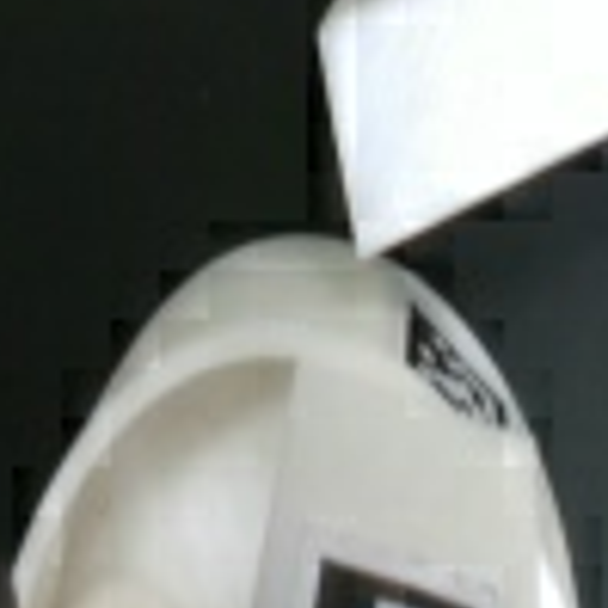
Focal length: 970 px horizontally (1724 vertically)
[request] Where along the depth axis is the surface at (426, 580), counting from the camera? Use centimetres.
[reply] around 12.6cm
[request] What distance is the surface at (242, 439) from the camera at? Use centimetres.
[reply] around 17.3cm
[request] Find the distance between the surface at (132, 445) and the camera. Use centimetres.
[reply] around 16.6cm
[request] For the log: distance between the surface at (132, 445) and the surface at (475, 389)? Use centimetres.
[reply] around 5.7cm
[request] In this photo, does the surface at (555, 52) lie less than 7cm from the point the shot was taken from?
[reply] no
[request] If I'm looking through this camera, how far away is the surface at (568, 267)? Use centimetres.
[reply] around 17.1cm
